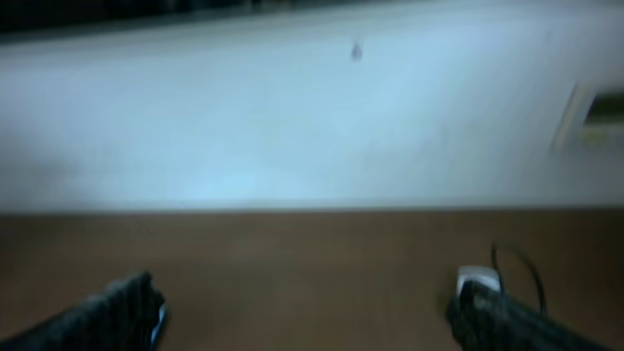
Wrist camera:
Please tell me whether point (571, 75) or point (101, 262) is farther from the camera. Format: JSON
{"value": "point (101, 262)"}

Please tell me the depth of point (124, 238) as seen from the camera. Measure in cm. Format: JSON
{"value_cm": 69.0}

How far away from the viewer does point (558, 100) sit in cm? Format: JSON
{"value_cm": 51.8}

